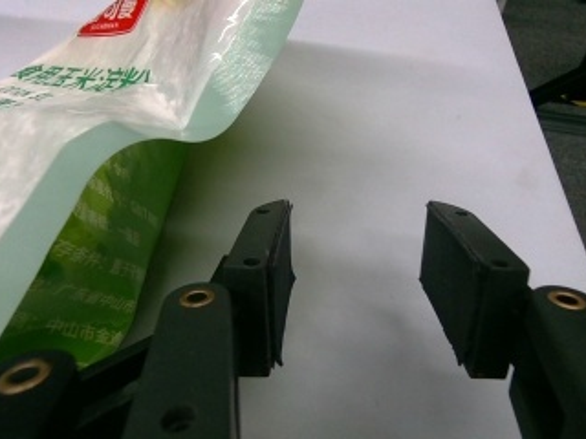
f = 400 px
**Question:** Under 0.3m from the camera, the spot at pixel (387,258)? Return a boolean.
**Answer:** True

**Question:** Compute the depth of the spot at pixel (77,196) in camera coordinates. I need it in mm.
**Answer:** 66mm

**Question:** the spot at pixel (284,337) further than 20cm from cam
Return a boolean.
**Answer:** False

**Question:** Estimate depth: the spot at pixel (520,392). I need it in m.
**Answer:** 0.067m

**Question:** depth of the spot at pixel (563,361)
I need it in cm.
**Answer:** 5.2cm

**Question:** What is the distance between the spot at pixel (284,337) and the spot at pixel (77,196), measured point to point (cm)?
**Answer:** 6.9cm

